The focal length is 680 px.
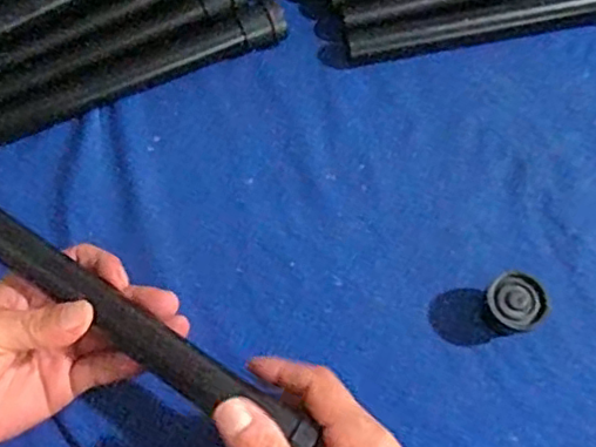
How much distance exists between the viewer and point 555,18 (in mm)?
519

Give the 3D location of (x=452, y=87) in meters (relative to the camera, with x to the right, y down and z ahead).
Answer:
(0.114, -0.102, 0.507)

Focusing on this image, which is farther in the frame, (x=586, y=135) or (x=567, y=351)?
(x=586, y=135)

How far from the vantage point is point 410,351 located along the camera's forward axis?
1.429ft

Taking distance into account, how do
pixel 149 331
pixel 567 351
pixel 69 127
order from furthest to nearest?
pixel 69 127
pixel 567 351
pixel 149 331

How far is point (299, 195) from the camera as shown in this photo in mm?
475

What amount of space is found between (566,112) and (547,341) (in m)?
0.170

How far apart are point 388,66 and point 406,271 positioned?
0.526 feet

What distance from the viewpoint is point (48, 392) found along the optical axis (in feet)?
1.293

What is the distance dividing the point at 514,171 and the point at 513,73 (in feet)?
0.269

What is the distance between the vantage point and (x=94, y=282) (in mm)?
390

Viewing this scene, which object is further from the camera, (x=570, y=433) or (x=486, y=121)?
(x=486, y=121)

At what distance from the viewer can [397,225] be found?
0.467 metres

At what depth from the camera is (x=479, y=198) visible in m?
0.474

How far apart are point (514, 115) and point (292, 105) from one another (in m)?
0.160

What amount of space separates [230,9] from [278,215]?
170 millimetres

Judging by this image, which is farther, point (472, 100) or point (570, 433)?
point (472, 100)

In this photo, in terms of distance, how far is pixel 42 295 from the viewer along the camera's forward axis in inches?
15.47

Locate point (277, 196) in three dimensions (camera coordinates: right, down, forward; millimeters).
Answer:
(-15, -19, 476)

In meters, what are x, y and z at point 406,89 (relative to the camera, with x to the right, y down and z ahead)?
(0.081, -0.100, 0.506)

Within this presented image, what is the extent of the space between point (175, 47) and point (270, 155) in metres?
0.116

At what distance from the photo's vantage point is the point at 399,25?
1.709 feet

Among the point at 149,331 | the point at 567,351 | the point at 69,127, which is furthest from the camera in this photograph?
the point at 69,127
